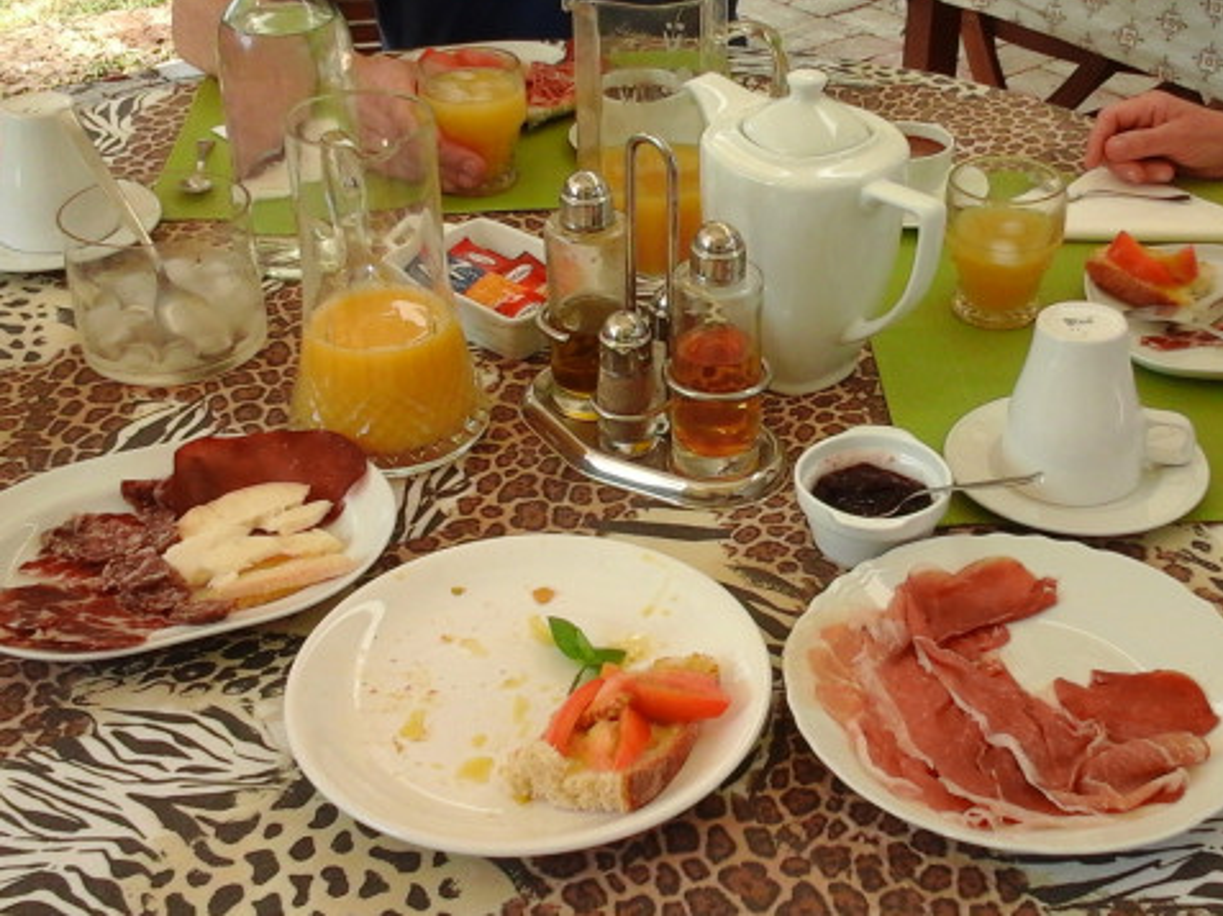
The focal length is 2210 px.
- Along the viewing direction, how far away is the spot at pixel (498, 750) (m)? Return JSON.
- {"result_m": 1.08}
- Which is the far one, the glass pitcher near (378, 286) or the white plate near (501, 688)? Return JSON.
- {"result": "glass pitcher"}
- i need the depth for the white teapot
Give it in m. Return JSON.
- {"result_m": 1.25}
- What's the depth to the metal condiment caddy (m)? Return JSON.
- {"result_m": 1.25}
